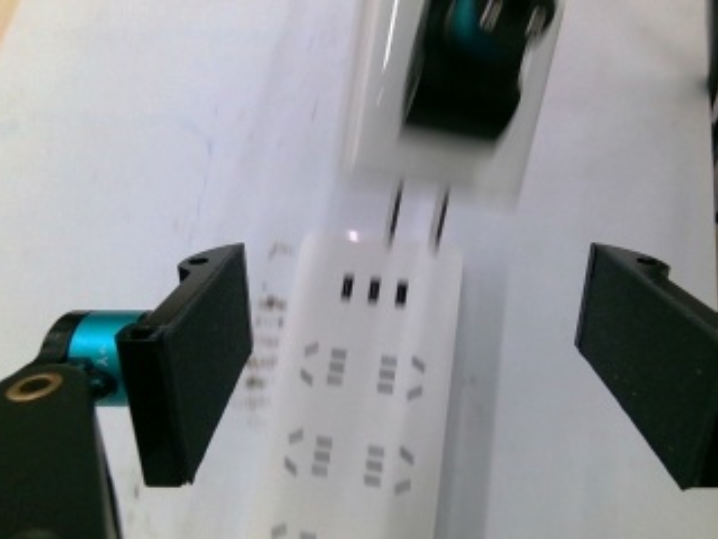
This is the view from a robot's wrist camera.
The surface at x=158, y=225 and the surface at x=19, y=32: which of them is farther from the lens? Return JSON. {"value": "surface at x=19, y=32"}
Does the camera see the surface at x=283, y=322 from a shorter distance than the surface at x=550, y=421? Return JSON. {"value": false}
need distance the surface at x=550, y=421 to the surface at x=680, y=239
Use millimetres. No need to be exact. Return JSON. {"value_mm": 123}
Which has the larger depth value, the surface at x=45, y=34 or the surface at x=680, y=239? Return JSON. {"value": "surface at x=45, y=34"}
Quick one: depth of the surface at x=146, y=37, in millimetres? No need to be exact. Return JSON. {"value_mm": 361}
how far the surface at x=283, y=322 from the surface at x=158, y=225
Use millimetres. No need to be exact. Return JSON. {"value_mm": 108}
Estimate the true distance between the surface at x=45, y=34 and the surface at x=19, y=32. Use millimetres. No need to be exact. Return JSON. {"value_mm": 25}
